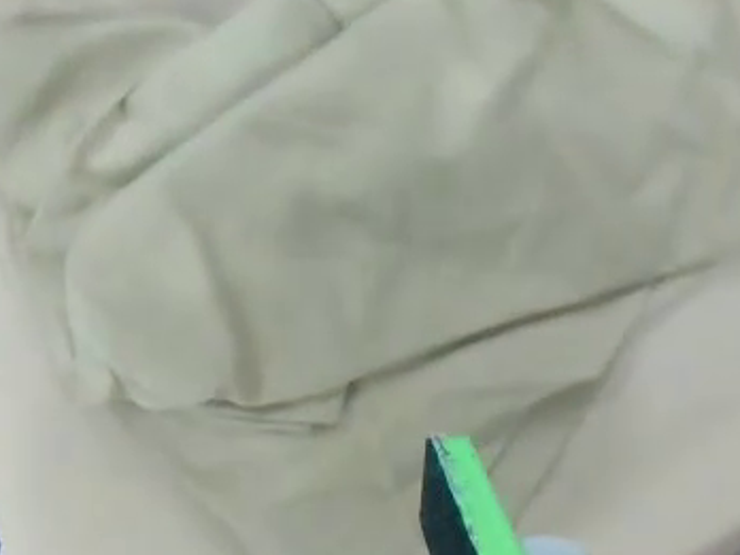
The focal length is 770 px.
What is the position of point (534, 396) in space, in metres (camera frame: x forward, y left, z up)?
(0.273, -0.060, -0.043)

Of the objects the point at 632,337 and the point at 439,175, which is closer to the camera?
the point at 439,175

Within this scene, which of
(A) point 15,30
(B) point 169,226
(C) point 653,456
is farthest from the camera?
(C) point 653,456

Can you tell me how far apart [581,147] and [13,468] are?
10.41 inches

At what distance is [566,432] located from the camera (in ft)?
0.954

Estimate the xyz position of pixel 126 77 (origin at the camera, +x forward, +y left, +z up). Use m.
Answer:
(0.263, 0.087, 0.072)

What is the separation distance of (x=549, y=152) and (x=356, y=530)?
156mm

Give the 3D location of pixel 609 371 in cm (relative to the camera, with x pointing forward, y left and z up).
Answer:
(28.7, -9.2, -3.6)

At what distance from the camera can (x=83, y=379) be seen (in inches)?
10.50

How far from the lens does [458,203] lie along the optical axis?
0.806ft

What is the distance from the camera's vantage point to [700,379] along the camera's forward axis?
0.940 ft

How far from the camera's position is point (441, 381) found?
26.4 cm

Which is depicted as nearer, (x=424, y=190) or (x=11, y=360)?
(x=424, y=190)

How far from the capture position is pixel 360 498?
0.279m

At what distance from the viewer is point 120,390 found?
26.2 cm

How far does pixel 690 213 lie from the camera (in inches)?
10.07

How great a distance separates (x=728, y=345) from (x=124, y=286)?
22.7cm

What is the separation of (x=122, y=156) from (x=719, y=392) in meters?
0.241

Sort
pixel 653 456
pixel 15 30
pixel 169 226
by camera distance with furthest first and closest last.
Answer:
pixel 653 456 → pixel 15 30 → pixel 169 226

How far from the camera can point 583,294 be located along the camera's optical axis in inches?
10.48

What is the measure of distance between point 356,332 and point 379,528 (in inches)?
3.42

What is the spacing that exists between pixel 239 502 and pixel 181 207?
0.111m

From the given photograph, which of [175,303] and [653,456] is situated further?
[653,456]
